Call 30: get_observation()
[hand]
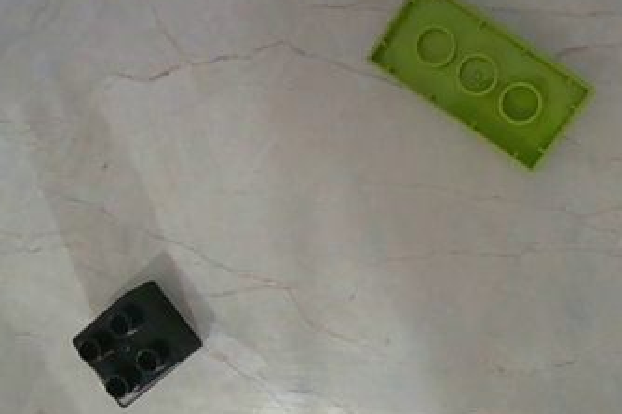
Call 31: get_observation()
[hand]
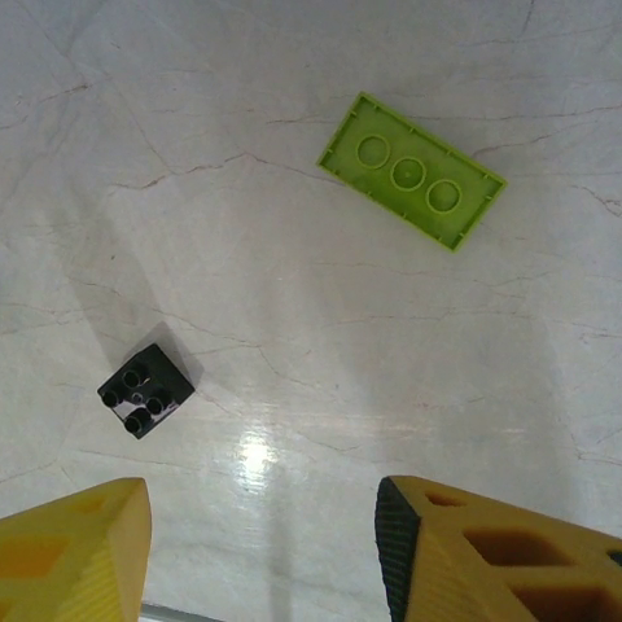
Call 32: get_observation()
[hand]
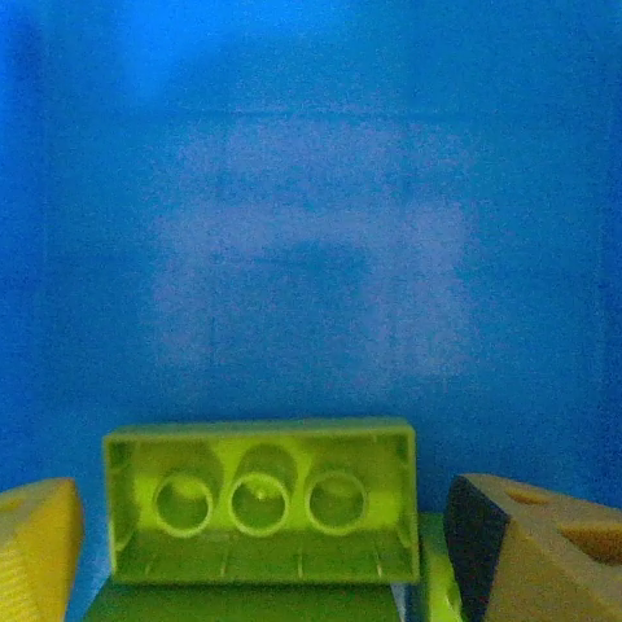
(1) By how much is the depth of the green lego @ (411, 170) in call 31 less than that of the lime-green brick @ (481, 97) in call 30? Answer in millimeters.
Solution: 35 mm
